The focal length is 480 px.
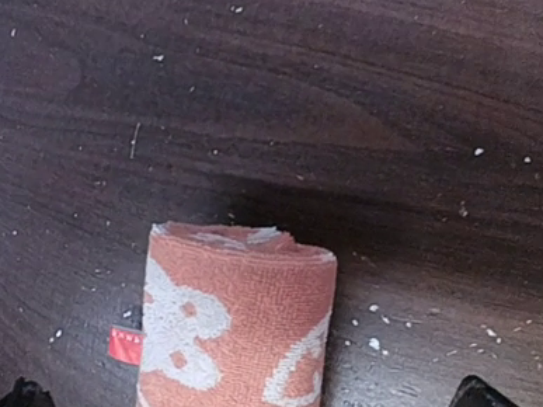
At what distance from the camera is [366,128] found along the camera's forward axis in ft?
0.654

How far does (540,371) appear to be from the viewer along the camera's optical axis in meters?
0.173

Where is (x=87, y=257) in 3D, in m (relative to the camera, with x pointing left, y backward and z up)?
(0.097, -0.239, -0.030)

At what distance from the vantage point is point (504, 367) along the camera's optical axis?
0.178m

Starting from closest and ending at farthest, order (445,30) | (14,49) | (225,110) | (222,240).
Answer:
1. (222,240)
2. (445,30)
3. (225,110)
4. (14,49)

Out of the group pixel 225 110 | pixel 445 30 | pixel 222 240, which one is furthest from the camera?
pixel 225 110

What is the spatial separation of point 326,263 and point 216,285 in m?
0.038

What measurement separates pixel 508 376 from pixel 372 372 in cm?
6.0

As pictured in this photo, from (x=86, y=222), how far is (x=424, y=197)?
169 millimetres

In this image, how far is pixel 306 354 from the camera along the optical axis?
160 millimetres

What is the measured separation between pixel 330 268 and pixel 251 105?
89mm

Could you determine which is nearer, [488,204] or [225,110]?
[488,204]

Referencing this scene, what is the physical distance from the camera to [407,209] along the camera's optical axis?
0.635 ft

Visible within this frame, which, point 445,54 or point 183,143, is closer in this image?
point 445,54

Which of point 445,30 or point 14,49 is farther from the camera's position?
point 14,49

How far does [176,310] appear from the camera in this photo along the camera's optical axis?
171 millimetres

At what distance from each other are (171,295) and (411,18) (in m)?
0.154

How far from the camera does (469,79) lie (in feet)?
0.613

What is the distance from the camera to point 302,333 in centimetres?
15.7

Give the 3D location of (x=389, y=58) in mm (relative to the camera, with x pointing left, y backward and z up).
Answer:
(-52, -197, 63)

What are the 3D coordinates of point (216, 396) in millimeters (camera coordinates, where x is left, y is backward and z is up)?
(19, -161, -69)

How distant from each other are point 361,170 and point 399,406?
104 mm

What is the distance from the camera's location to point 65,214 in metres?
0.244
